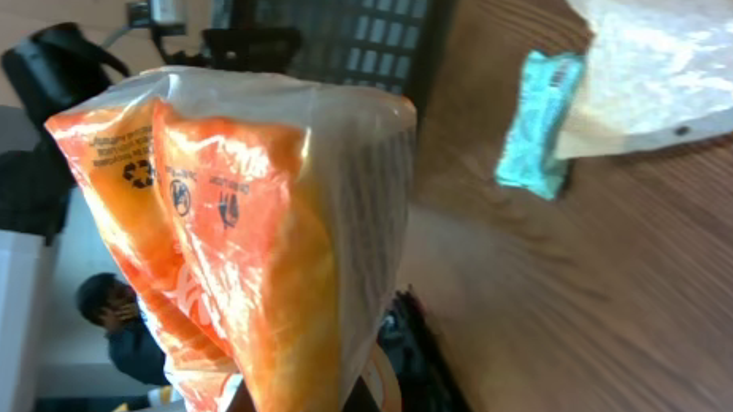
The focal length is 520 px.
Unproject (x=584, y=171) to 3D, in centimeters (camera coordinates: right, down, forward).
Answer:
(17.2, -2.7, 42.5)

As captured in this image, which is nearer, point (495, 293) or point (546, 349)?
point (546, 349)

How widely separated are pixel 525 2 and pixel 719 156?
256 mm

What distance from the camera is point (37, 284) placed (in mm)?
393

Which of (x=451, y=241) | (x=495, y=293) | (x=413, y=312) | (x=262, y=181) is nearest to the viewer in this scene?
(x=262, y=181)

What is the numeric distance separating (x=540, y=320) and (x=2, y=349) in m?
0.444

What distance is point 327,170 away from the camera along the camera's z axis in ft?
0.208

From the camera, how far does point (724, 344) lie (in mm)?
316

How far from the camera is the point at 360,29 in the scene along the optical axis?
1.947ft

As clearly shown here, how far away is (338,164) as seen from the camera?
0.213 feet

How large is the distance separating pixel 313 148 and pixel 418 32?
0.602m

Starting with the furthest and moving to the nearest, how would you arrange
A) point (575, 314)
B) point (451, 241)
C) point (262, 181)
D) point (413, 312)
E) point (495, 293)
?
1. point (413, 312)
2. point (451, 241)
3. point (495, 293)
4. point (575, 314)
5. point (262, 181)

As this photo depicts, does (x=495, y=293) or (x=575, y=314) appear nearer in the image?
(x=575, y=314)

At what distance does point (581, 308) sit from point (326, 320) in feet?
1.281

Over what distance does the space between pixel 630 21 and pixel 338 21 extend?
32.5 cm

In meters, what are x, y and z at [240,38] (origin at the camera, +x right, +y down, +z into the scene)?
(-0.097, -0.128, 0.387)

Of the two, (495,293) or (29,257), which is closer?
(29,257)

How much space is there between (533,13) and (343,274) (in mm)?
502

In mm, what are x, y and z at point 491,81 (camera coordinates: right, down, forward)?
(130, -131, 557)

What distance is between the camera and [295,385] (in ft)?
0.227

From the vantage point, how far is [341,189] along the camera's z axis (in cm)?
6.6

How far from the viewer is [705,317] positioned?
0.328 meters

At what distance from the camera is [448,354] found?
0.571 meters
